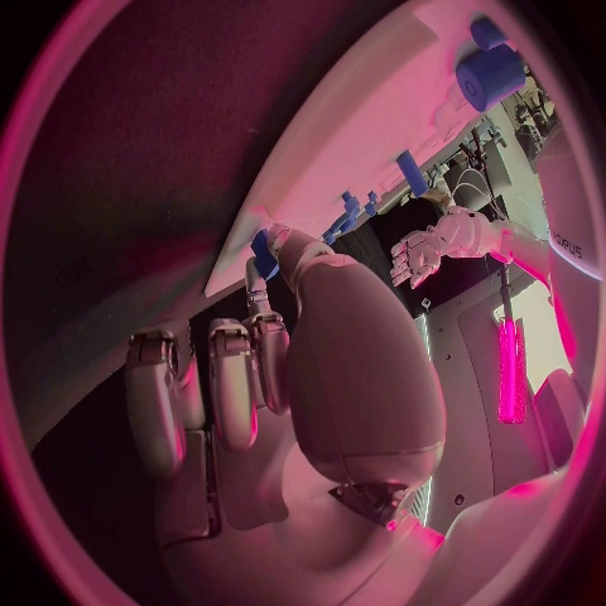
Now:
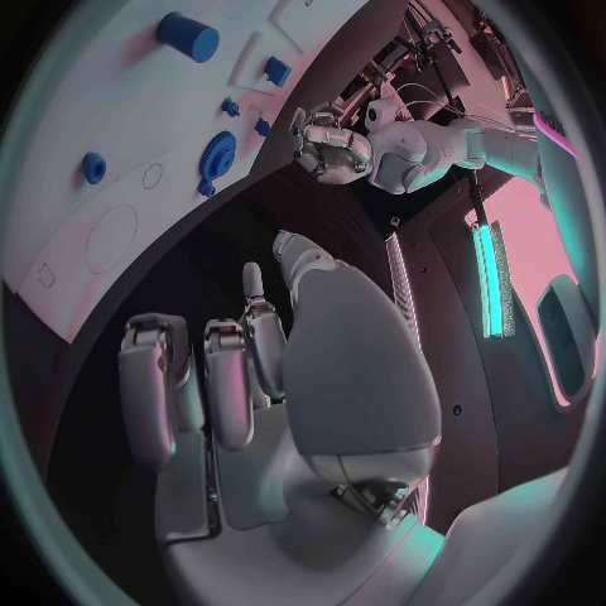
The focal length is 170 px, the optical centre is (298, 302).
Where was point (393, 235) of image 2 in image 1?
[422, 316]
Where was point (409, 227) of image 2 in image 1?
[439, 313]
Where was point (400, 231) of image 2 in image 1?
[430, 314]
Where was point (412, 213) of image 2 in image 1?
[443, 299]
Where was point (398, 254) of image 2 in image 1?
[424, 336]
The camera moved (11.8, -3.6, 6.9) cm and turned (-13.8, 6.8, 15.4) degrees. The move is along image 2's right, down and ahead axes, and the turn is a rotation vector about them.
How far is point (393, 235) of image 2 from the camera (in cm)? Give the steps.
Match in image 1: (422, 316)
Lens distortion: too large to triangulate
Estimated depth ~ 241.5 cm
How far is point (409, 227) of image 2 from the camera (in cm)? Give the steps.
Match in image 1: (439, 313)
Lens distortion: too large to triangulate
Estimated depth ~ 221.5 cm
